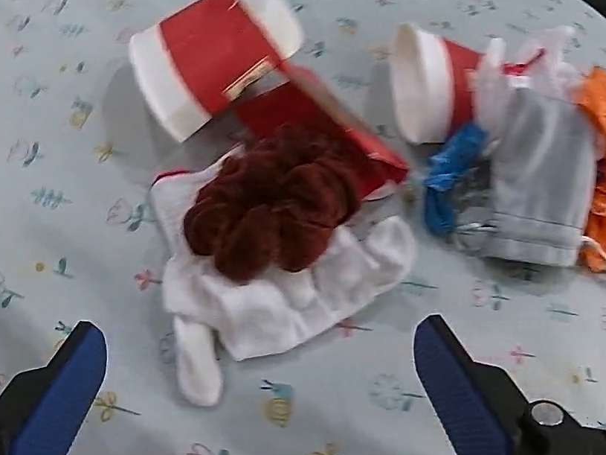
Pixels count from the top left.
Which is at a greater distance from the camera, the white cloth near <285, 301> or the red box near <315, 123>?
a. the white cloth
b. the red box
b. the red box
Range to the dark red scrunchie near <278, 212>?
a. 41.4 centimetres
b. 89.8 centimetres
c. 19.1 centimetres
c. 19.1 centimetres
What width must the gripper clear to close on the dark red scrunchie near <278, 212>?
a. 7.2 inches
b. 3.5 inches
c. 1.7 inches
b. 3.5 inches
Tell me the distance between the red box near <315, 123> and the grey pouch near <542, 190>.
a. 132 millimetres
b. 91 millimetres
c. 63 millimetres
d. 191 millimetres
a. 132 millimetres
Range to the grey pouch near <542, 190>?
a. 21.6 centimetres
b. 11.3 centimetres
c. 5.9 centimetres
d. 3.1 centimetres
a. 21.6 centimetres
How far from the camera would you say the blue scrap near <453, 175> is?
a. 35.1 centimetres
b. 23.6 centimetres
b. 23.6 centimetres
